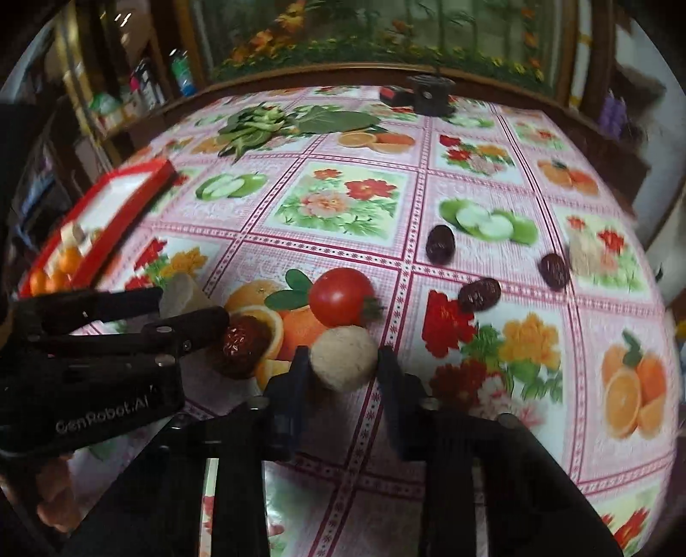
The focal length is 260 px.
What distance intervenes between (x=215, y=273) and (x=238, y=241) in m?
0.031

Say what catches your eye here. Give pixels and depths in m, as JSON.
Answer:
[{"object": "dark red fruit", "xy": [245, 343], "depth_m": 0.120}, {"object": "tomato", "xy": [341, 296], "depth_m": 0.120}, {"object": "smaller beige fruit", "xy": [343, 358], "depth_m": 0.107}]

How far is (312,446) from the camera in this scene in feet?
0.344

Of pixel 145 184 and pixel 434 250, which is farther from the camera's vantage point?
pixel 145 184

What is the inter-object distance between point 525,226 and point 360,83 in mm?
1084

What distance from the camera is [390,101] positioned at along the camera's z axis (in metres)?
0.343

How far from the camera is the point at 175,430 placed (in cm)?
6.1

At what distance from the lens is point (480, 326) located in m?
0.131

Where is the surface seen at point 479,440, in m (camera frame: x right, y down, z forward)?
(0.041, 0.046, 0.061)

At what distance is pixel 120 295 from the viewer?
0.391 feet

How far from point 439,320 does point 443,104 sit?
34.4cm

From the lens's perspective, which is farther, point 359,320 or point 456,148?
point 456,148

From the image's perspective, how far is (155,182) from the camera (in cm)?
23.5

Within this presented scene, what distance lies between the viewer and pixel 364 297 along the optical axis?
0.122m

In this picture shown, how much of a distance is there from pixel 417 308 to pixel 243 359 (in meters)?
0.096

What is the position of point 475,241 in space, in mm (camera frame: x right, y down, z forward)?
(95, -32, 167)

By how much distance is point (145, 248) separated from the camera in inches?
7.74

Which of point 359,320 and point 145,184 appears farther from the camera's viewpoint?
point 145,184
